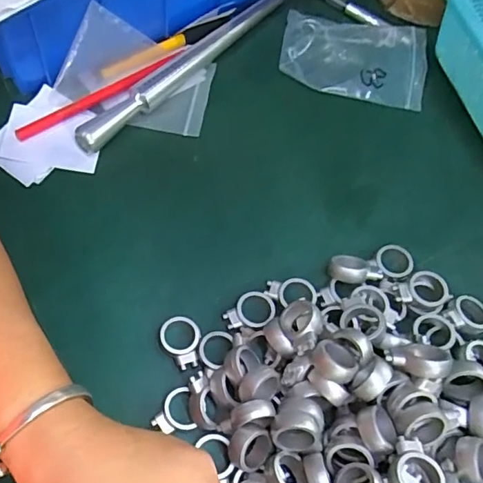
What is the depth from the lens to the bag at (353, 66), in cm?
41.8
